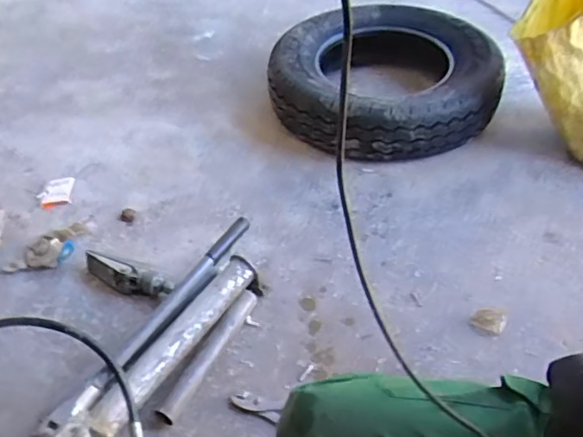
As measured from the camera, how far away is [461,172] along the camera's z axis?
137.7 cm

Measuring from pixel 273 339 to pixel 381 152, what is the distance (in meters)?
0.562

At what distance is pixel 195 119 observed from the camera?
163.9 cm

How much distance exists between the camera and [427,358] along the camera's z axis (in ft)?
3.376

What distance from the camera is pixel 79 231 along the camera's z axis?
4.090 ft

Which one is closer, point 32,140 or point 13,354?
point 13,354

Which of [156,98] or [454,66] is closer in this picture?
[454,66]

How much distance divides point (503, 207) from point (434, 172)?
0.611ft

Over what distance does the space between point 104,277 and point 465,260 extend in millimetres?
744

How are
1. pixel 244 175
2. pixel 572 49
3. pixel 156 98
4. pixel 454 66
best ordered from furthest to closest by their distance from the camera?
pixel 156 98 > pixel 454 66 > pixel 244 175 > pixel 572 49

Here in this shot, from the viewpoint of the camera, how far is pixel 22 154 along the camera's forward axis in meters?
1.453

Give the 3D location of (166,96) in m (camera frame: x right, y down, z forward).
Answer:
(-0.389, -0.379, 1.752)

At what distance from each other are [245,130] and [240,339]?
63.2cm

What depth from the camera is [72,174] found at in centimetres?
144.7

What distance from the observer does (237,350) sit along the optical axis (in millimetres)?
1042

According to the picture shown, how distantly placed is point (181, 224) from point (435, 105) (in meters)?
0.644

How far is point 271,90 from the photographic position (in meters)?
1.488

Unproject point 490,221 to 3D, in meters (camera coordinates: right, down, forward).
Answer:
(0.432, 0.007, 1.263)

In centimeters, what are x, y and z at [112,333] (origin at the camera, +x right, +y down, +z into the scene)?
(-34.2, 22.1, 107.0)

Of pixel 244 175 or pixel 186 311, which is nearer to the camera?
pixel 186 311

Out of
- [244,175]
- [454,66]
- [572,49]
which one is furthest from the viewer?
[454,66]

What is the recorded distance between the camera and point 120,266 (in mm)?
1126

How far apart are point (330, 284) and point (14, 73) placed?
4.125ft
